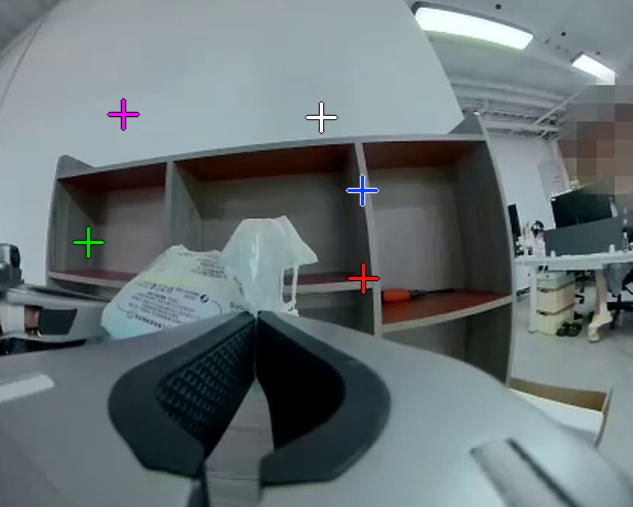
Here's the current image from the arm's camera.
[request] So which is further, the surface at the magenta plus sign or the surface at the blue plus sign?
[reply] the surface at the magenta plus sign
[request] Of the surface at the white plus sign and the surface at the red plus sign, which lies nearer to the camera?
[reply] the surface at the red plus sign
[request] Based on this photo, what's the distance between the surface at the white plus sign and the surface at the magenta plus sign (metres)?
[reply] around 0.538 m
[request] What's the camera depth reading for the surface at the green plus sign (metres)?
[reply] around 0.383 m
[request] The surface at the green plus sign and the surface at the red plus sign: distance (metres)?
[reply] around 0.603 m
